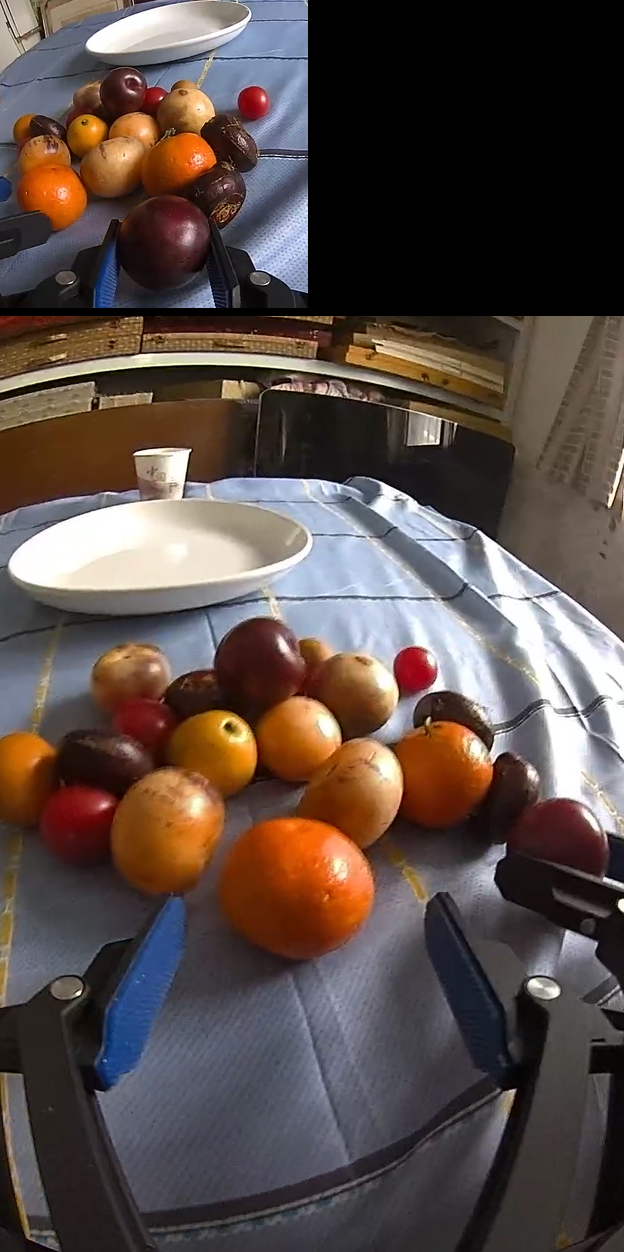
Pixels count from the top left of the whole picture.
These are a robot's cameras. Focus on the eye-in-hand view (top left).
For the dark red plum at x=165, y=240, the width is four centimetres.
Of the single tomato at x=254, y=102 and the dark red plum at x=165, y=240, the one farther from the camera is the single tomato.
